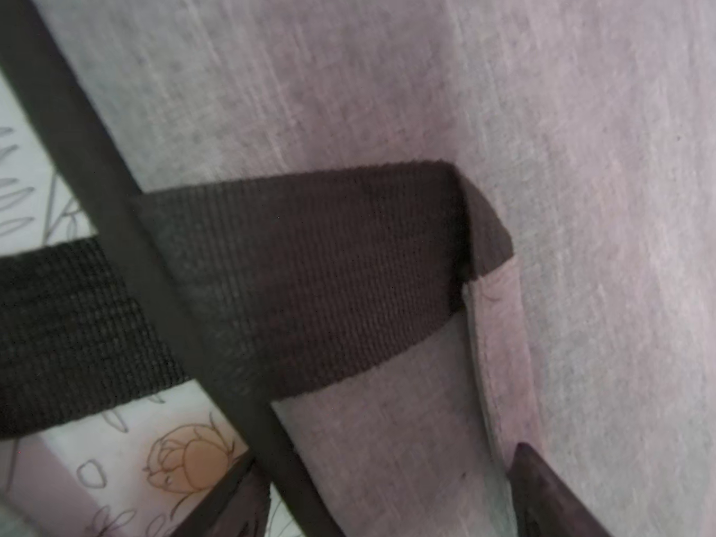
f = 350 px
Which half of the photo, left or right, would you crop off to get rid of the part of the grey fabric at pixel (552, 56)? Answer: right
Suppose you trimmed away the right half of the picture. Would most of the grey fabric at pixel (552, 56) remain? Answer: no
